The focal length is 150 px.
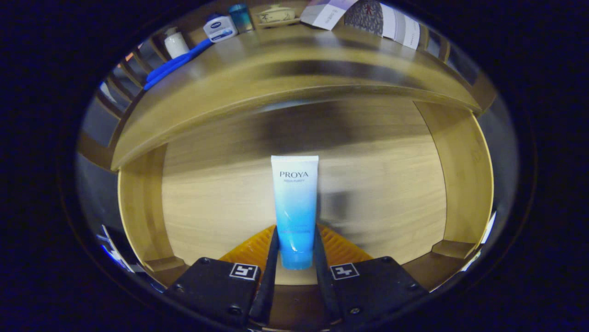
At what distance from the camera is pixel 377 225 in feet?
0.462

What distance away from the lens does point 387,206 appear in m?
0.144

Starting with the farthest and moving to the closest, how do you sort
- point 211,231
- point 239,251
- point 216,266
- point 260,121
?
point 260,121
point 211,231
point 239,251
point 216,266

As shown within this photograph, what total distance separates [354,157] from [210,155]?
20.3 cm

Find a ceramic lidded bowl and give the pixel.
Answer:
[276, 14]

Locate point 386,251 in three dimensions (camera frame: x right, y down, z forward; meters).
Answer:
(0.107, 0.116, 0.127)

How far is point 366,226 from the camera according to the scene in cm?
14.3

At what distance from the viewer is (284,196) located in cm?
11.8

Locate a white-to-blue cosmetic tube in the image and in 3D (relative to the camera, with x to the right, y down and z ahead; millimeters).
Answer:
[295, 203], at (-3, 33, 119)

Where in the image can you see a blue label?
(220, 27)

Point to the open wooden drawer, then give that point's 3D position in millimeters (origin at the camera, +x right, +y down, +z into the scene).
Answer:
(377, 193), at (91, 34, 151)

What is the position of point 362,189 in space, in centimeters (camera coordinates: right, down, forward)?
(7.2, 2.7, 15.6)

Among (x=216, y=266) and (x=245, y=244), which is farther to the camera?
(x=245, y=244)

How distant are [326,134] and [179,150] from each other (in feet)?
0.876

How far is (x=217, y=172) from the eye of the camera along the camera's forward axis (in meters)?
0.187

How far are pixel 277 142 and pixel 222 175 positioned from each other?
0.305ft

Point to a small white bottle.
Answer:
(176, 44)

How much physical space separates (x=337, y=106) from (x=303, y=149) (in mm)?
98

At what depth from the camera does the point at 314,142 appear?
0.183 meters

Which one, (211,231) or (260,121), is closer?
(211,231)

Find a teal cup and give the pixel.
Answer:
(241, 16)

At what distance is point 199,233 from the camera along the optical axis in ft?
0.527

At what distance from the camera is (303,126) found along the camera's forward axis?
19.3cm
